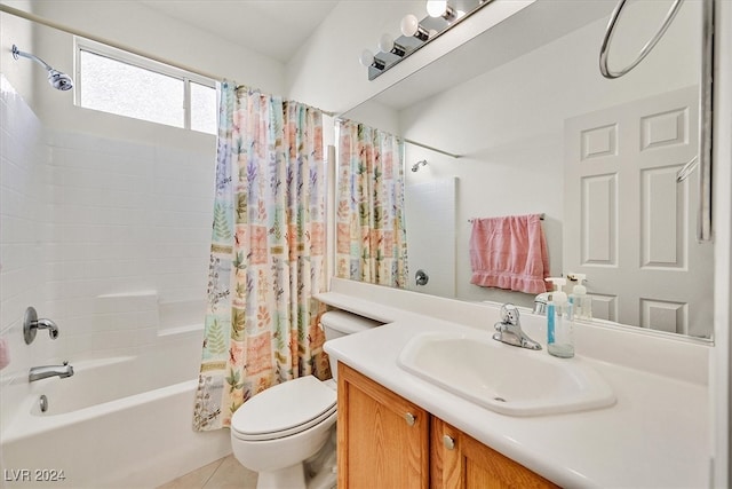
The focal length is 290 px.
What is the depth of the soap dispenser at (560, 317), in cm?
82.0
